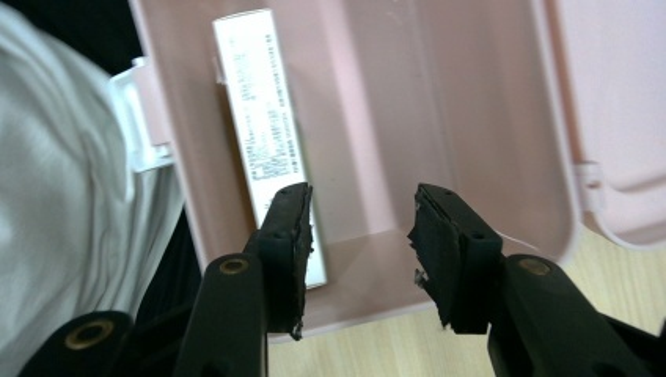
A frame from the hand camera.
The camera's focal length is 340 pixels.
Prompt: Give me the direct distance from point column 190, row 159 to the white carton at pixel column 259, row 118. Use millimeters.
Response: 40

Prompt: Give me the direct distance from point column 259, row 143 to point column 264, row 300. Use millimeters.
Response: 113

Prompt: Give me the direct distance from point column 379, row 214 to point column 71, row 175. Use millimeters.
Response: 236

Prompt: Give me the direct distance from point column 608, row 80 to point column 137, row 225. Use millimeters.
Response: 351

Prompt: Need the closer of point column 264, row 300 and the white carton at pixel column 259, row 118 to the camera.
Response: point column 264, row 300

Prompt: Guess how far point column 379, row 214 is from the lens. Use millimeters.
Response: 265

